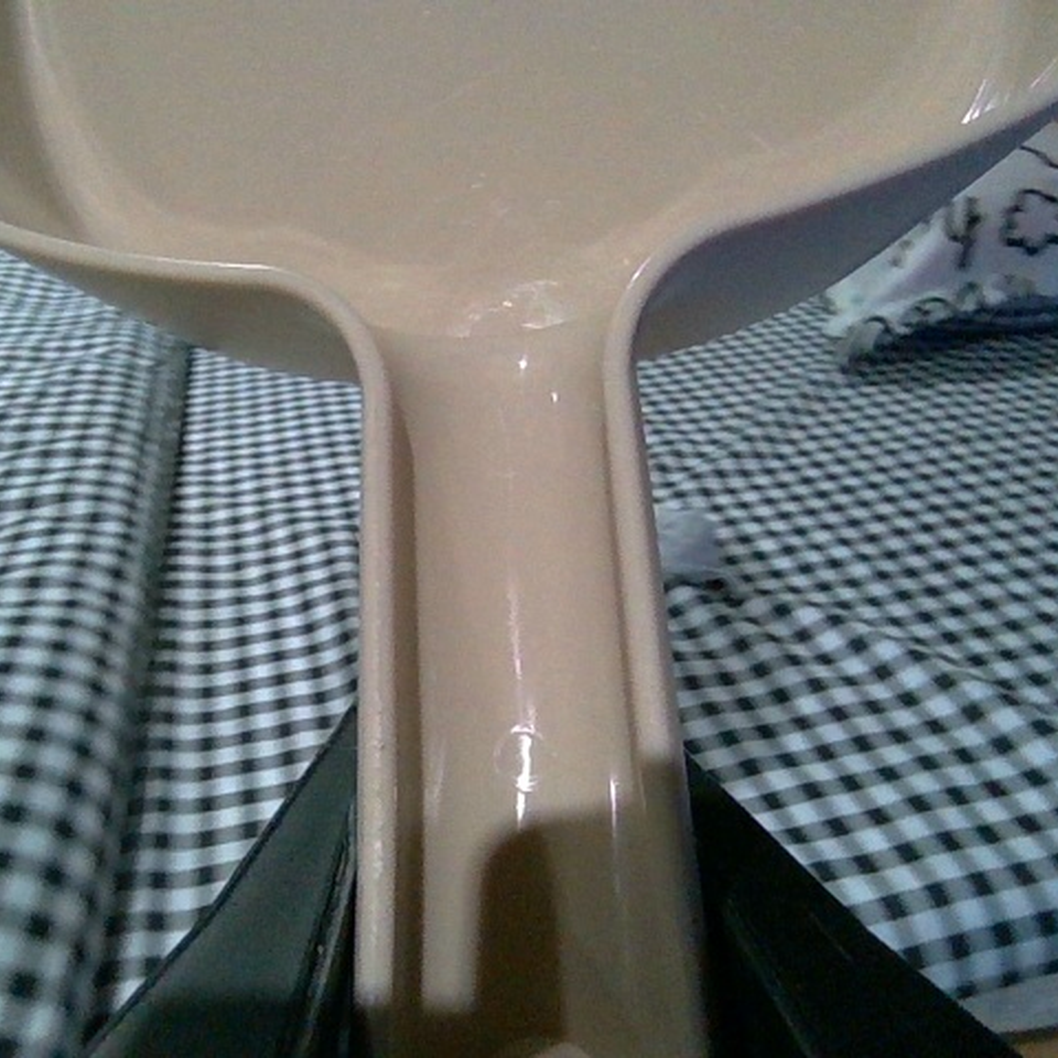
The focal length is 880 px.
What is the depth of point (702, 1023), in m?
0.069
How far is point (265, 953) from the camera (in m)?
0.062
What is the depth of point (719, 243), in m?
0.093
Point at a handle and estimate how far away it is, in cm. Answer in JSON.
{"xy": [530, 920], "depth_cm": 7.7}
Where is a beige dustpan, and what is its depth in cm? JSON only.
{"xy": [455, 203], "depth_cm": 17.1}
